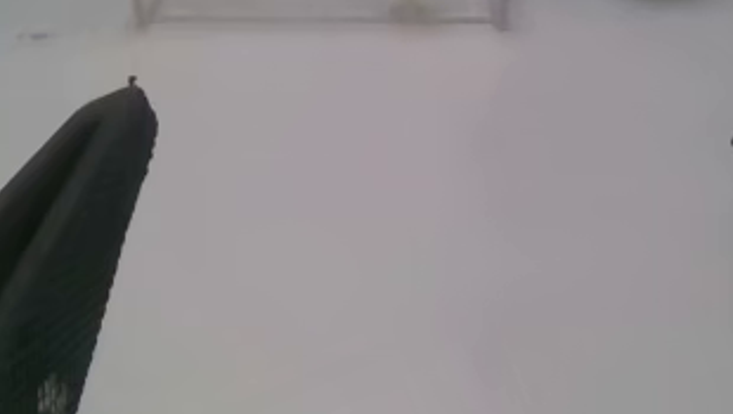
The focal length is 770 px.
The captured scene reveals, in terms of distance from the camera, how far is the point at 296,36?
1.568 feet

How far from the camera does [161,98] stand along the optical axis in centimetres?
43.1

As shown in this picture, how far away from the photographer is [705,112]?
412 mm

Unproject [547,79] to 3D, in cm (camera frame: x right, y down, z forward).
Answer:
(10.5, -7.4, 43.8)

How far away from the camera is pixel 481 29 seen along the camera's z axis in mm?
480

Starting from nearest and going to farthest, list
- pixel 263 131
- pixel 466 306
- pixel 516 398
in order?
1. pixel 516 398
2. pixel 466 306
3. pixel 263 131

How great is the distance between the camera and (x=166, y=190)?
37.6 cm

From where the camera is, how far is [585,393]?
29.0 cm

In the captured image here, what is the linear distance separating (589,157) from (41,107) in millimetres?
299

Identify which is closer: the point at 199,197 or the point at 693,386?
the point at 693,386

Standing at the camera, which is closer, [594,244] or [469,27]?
[594,244]

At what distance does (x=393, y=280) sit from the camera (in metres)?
0.33

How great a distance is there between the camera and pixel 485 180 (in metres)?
0.38

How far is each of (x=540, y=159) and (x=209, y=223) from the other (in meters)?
0.17

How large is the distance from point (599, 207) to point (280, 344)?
0.532 ft

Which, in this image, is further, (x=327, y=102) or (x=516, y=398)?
(x=327, y=102)

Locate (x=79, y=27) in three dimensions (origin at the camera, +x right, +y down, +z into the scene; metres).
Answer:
(-0.185, -0.116, 0.492)

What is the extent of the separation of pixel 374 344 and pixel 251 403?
0.172ft

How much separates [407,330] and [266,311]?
0.06 m

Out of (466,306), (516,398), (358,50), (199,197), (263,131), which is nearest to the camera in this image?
(516,398)

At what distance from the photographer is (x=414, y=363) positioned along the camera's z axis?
0.989 feet

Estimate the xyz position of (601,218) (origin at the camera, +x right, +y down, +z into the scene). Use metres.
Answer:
(0.109, 0.005, 0.354)

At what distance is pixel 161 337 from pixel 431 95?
0.20 m
